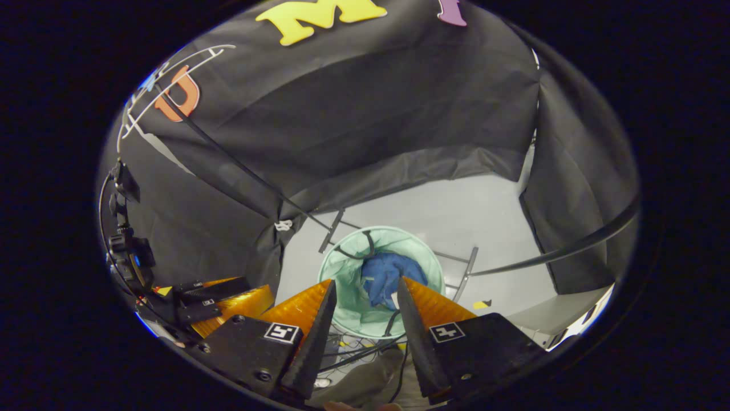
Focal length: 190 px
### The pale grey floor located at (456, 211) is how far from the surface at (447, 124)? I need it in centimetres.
Around 54 cm

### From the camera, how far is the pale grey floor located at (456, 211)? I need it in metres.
Around 0.94 m

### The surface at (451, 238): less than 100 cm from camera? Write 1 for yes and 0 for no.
1

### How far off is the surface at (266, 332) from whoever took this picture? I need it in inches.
Around 2 in

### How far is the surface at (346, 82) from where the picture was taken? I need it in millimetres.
Around 484 mm

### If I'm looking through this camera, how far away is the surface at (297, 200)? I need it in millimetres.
Around 1054 mm

